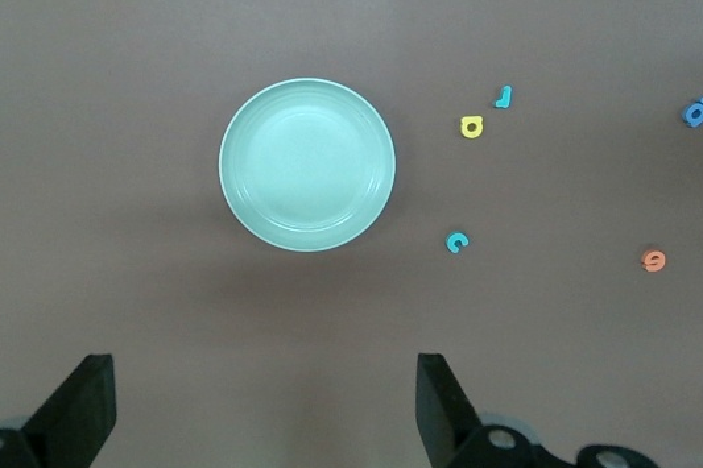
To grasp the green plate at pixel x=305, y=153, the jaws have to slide right.
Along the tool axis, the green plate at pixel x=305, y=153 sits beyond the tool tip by 433 mm.
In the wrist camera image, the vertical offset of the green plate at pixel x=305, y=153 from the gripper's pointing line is 46 mm up.
